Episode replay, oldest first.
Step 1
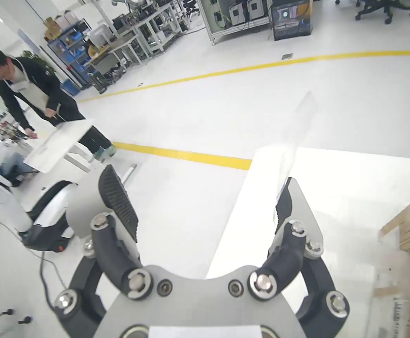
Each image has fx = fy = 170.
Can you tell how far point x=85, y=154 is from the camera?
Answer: About 1.45 m.
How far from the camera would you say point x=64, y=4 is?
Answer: I'd say 3.76 m.
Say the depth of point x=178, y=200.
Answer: Its depth is about 1.37 m.
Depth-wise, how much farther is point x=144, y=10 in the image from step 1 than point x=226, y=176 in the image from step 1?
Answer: Around 2.28 m deeper.
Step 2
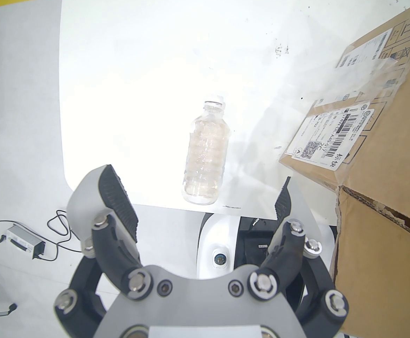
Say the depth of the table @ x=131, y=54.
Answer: Roughly 0.29 m.
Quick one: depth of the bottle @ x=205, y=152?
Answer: It's 0.27 m away.
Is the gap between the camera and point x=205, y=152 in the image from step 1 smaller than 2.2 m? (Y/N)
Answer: Y
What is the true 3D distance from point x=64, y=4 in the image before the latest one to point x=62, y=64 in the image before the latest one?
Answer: It comes to 1.48 m.
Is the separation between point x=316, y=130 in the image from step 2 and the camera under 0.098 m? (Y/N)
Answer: N
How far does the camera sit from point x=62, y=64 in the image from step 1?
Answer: About 4.37 m.
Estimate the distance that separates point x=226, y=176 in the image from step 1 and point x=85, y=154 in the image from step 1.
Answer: Roughly 1.26 m in a straight line.
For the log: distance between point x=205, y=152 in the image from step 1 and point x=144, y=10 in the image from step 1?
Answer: That's roughly 4.27 m.
